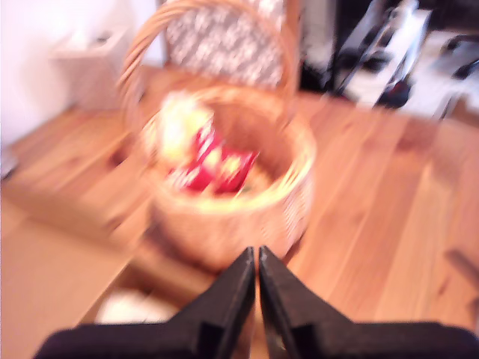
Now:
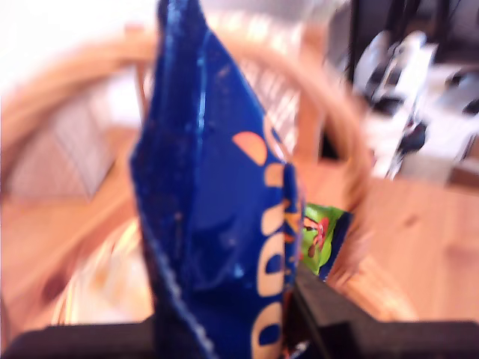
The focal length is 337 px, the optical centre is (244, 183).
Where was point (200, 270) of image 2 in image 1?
moved
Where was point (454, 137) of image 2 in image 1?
[439, 99]
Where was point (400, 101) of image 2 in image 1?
[386, 61]
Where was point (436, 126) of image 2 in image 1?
[424, 88]
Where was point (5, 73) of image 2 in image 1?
[70, 17]
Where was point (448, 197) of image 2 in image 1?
[376, 114]
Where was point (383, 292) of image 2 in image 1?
[297, 127]
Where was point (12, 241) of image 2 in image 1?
[80, 135]
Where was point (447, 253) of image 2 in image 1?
[364, 144]
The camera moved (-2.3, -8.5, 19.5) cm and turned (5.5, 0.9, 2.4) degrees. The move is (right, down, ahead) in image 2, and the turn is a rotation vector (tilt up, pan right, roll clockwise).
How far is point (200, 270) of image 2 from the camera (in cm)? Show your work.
In image 1: it moved, so can't triangulate
Depth ≈ 6.9 cm
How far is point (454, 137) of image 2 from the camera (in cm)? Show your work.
In image 1: (439, 99)
Lens distortion: small
With the camera's turn undone = (439, 99) rotated by (-5.5, -0.9, -2.4) degrees = (425, 126)
Shift in x = 425 − 454 = -29 px
Pixels from centre = 425 − 244 = 181 px
Depth = (focal length × move right − pixels from centre × move ahead) ÷ shift = (337 × (-2.3) − 181 × 19.5) ÷ (-29) = (-775.1 − 3529.5) ÷ (-29) = -4304.6 ÷ (-29) = 148.4 cm
